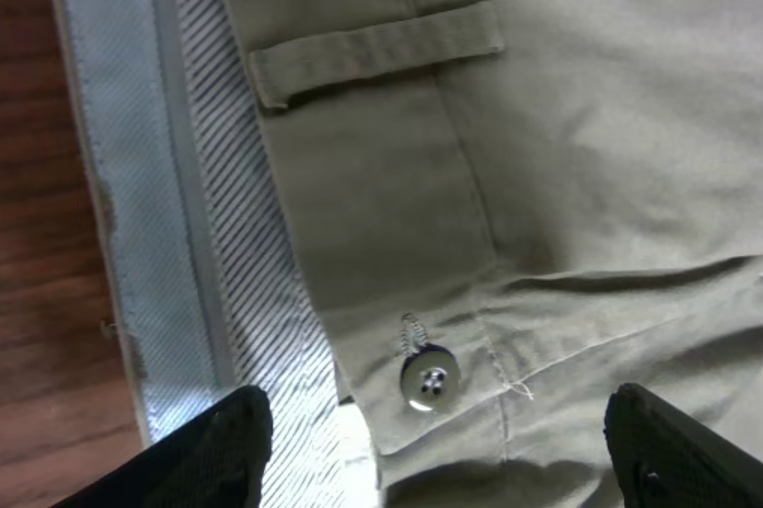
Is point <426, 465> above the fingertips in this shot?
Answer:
no
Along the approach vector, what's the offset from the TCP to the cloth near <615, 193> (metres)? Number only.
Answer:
0.049
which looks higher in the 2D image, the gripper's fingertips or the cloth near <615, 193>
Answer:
the cloth near <615, 193>
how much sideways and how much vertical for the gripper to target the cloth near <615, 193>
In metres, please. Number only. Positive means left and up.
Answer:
(-0.046, +0.026)
